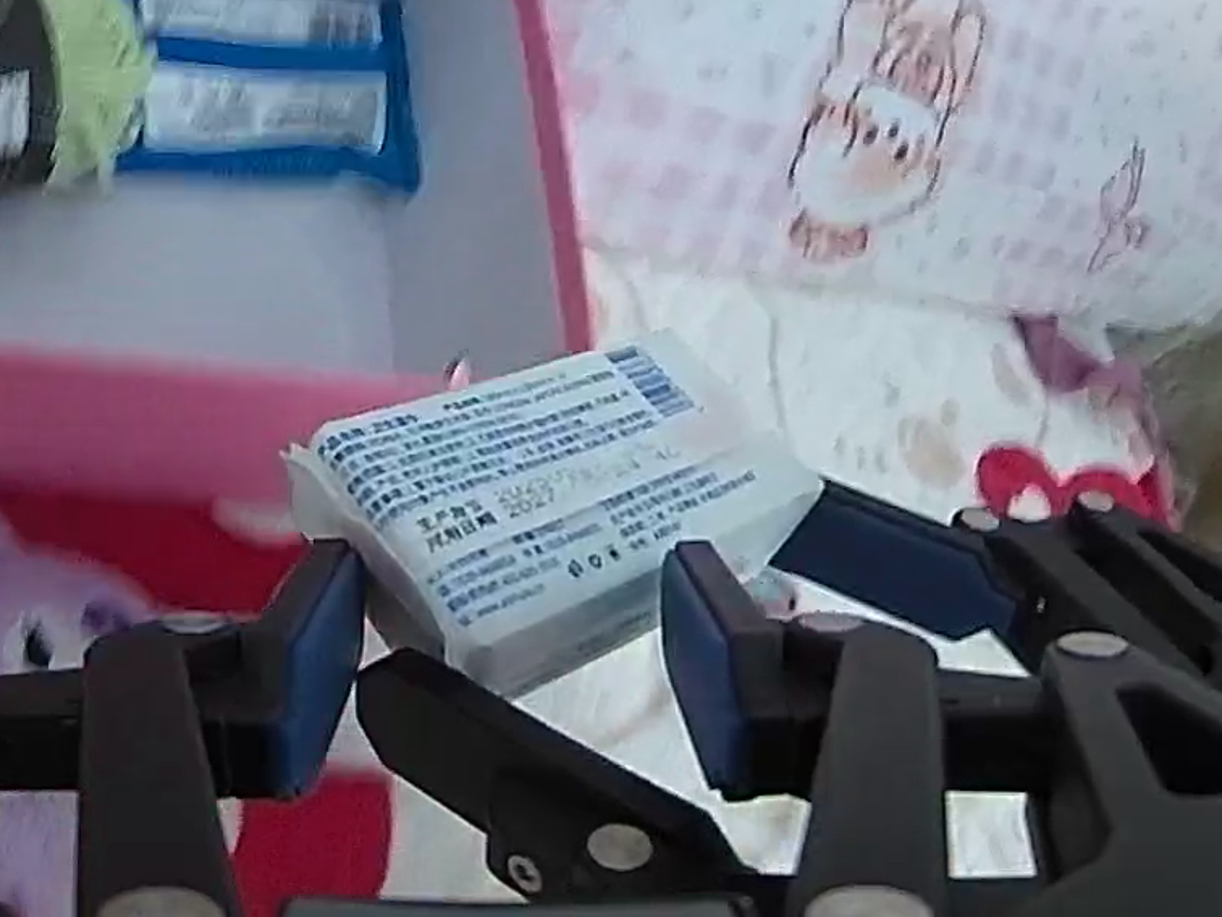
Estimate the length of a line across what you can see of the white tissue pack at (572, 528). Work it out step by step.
True size ≈ 4.1 cm
Edge pixels: (498, 379), (628, 639)
Size in pixels = sqrt((628 - 498)^2 + (639 - 379)^2) = 291 px
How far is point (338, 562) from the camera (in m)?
0.13
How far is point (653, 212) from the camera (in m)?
0.49
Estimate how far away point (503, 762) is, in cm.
13.2
